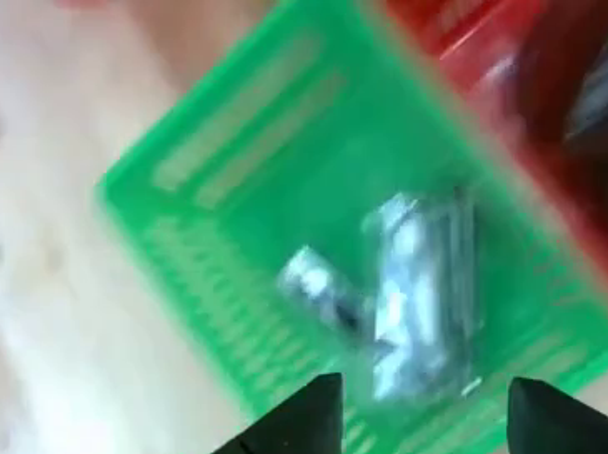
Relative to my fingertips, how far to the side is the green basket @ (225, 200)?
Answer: Left 7 centimeters.
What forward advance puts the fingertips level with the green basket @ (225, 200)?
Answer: 13 centimeters.
